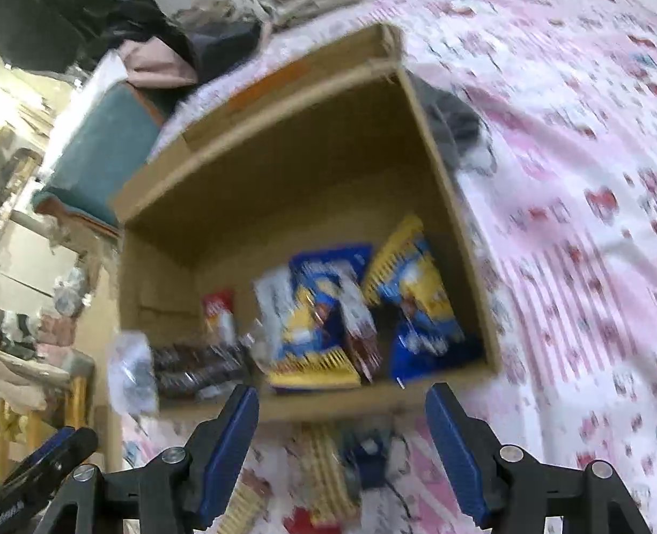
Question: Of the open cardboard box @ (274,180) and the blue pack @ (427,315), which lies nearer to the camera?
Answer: the blue pack

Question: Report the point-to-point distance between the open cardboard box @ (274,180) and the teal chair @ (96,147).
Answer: roughly 0.559 meters

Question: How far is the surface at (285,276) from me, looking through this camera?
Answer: roughly 0.290 meters

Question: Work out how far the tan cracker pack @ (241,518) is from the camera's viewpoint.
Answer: roughly 0.229 meters

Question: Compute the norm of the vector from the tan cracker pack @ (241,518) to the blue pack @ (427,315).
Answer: roughly 0.245 meters

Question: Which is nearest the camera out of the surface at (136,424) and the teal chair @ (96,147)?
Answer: the surface at (136,424)

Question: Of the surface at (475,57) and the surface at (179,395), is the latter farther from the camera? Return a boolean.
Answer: false

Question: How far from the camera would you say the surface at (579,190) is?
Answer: roughly 0.207 meters

